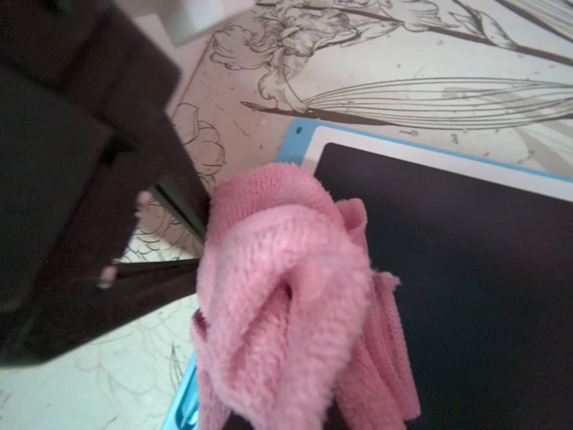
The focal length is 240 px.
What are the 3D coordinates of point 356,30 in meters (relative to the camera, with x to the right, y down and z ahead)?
(0.050, -0.122, 0.170)

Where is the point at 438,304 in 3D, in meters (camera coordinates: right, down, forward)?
(0.067, 0.036, 0.107)

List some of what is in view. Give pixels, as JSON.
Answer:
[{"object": "fluffy pink cloth", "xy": [281, 278]}]

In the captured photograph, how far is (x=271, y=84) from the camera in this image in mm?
166

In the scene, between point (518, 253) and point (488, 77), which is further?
point (488, 77)

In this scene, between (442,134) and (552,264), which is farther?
(442,134)

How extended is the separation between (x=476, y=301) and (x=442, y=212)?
0.04 meters

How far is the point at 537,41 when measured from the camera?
0.14 meters

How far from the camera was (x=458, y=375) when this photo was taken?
0.10 meters

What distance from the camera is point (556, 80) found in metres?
0.13

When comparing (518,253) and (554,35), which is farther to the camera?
(554,35)

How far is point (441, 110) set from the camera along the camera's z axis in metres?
0.14

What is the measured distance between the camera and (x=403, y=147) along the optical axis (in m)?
0.14

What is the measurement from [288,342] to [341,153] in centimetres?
10.1

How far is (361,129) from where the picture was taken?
0.14 meters

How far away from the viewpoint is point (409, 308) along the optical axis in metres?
0.11

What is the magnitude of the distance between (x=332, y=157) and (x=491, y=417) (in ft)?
0.40

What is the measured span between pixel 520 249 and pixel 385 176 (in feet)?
0.21
